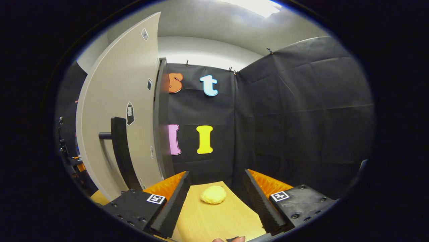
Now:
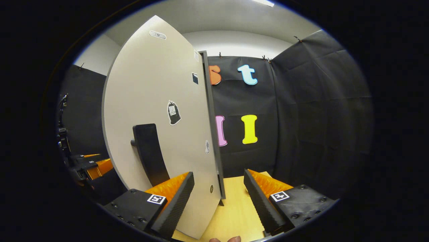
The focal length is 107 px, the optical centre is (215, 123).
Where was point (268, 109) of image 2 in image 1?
[225, 121]
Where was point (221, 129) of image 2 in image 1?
[175, 138]
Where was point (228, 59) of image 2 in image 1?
[193, 68]
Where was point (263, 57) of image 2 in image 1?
[230, 69]
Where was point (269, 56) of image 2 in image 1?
[235, 68]
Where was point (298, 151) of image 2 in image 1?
[255, 162]
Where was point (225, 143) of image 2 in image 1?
[179, 152]
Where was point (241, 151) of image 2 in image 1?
[197, 160]
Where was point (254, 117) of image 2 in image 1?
[210, 127]
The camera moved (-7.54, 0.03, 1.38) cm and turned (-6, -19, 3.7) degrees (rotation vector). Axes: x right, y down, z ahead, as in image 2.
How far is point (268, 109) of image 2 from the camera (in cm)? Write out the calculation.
In image 1: (225, 121)
Lens distortion: too large to triangulate
Depth by eye ≈ 85.3 cm
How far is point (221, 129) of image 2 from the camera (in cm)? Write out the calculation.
In image 1: (175, 138)
Lens distortion: small
Corrected for the turn = (175, 138) rotated by (6, 19, -3.7) degrees = (213, 127)
Parallax in x = 213 - 221 = -8 px, too small to triangulate
Depth by eye ≈ 86.3 cm
